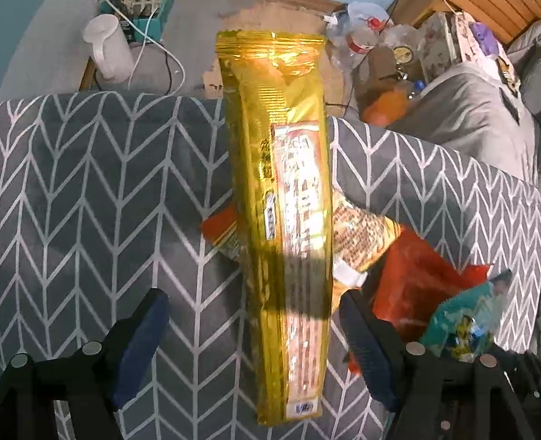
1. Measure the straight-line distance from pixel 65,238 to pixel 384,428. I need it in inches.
approximately 11.7 inches
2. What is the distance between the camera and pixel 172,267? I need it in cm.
approximately 15.6 centimeters
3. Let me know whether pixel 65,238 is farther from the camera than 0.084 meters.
yes
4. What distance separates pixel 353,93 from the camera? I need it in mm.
approximately 991 millimeters
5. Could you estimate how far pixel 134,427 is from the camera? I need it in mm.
approximately 140 millimeters
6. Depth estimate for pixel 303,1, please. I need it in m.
approximately 0.955 meters
